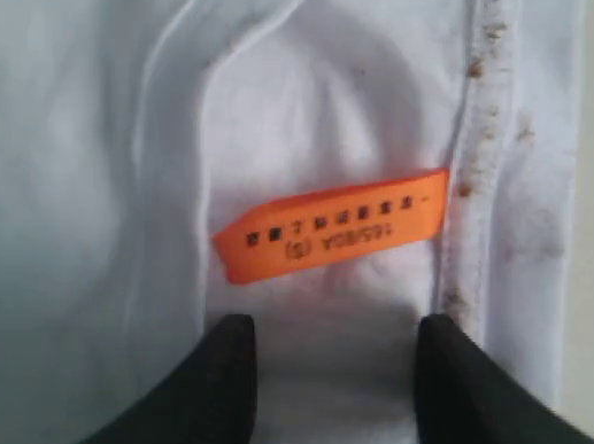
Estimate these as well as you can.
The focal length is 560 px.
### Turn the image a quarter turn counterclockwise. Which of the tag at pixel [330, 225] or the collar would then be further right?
The tag

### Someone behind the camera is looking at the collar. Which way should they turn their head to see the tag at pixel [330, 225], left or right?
Left

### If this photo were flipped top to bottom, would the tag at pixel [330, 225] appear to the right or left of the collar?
Left

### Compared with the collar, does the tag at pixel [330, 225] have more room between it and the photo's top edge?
Yes

